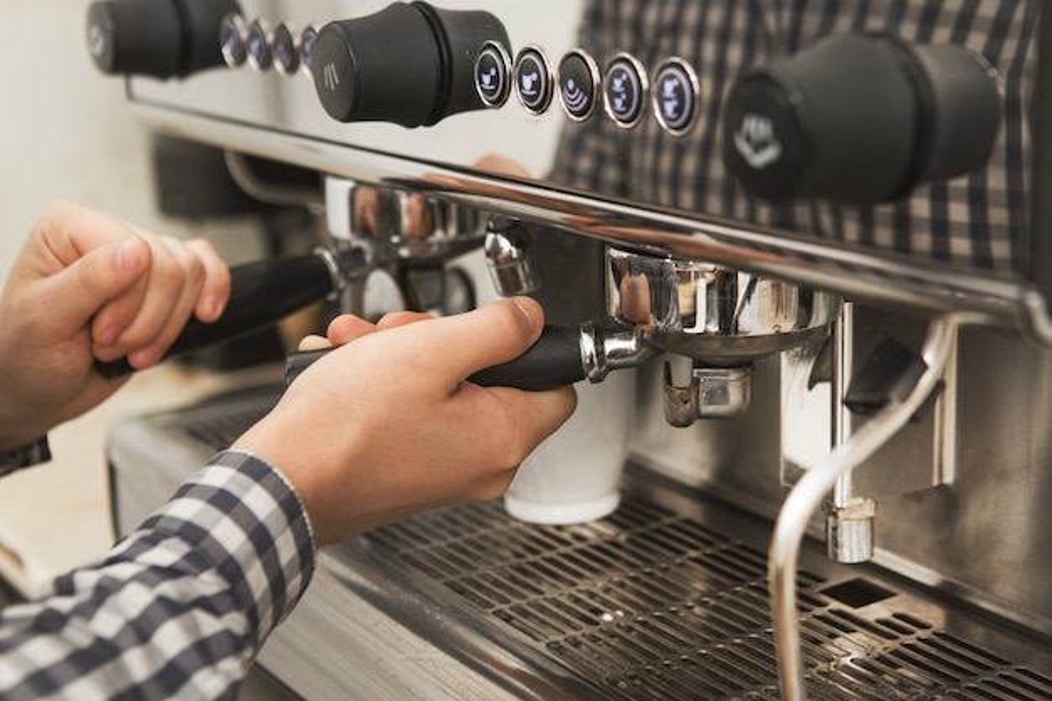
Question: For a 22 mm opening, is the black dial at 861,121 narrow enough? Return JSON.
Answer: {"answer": false}

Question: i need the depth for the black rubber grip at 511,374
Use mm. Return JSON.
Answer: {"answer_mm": 796}

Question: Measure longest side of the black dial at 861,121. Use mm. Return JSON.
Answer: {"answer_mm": 81}

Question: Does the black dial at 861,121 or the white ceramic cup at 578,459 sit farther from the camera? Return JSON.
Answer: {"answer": "white ceramic cup"}

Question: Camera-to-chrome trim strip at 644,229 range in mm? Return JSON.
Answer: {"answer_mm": 754}

